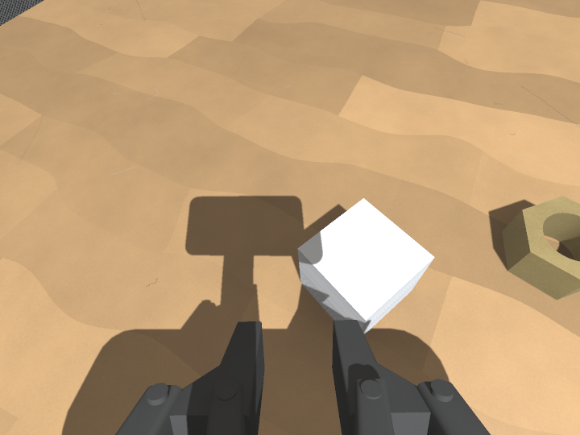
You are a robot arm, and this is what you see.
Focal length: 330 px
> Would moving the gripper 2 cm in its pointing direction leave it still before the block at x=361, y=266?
yes
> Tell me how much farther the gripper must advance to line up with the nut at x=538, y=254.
Roughly 4.7 cm.
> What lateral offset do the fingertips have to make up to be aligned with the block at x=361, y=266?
2.5 cm right.
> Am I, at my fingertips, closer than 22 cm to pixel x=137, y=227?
yes
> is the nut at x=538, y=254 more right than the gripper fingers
yes
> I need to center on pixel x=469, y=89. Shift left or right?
Right, no doubt.
